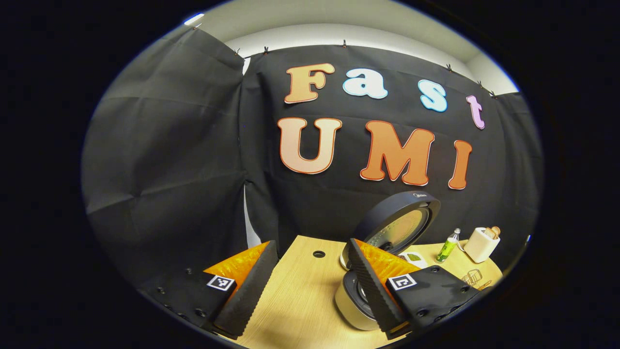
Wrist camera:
The spot at pixel (379, 271) sits 8.4 centimeters from the camera.
From the viewpoint of this photo, the spot at pixel (223, 164) is 69.7 centimeters away.
From where the picture was taken, the spot at pixel (317, 270) is about 51.2 centimeters away.
